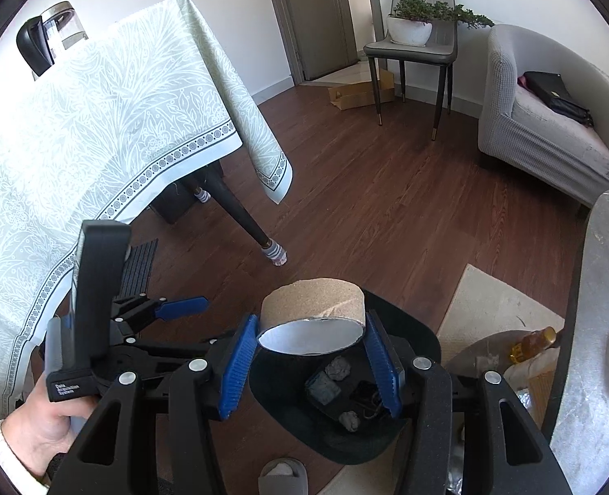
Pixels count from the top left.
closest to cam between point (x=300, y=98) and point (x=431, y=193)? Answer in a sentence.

I'd say point (x=431, y=193).

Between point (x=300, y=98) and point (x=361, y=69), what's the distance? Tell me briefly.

About 87.0 cm, straight-line.

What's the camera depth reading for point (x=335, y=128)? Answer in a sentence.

The camera is 121.0 cm from point (x=335, y=128).

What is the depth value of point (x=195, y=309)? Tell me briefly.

Estimated at 24.2 cm.

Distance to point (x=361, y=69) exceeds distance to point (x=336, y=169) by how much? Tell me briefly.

Looks like 91.0 cm.

